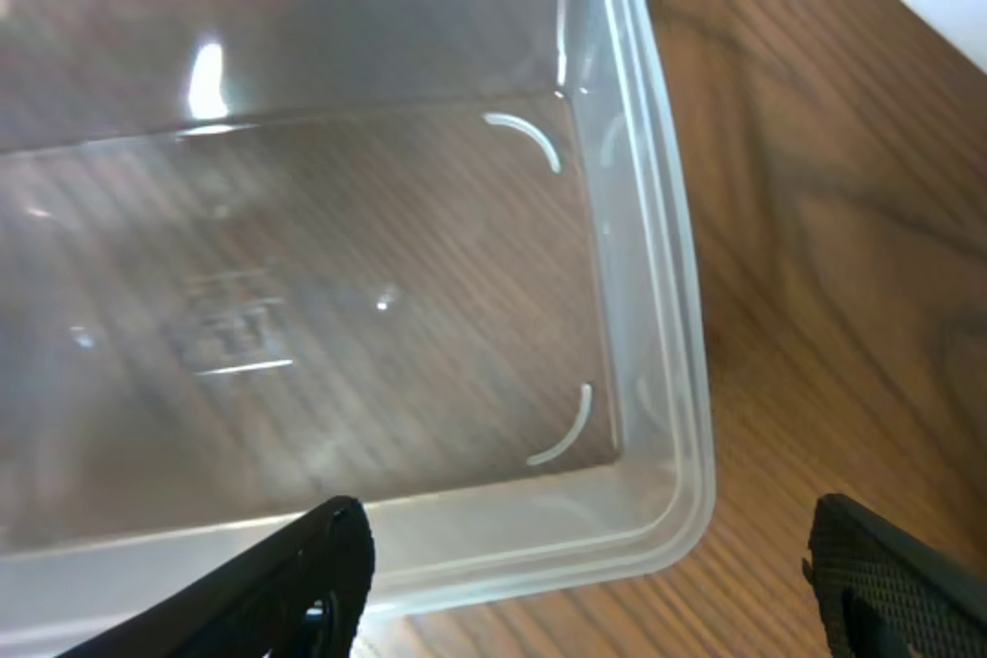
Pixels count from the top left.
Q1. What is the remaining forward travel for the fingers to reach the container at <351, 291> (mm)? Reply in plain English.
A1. Only counting the approach direction, the container at <351, 291> is forward of the fingertip plane by 156 millimeters.

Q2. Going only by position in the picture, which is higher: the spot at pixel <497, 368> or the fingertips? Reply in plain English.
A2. In the picture, the spot at pixel <497, 368> appears higher than the fingertips.

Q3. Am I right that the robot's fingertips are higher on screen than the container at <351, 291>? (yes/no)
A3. No.

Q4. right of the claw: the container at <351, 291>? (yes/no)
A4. No.

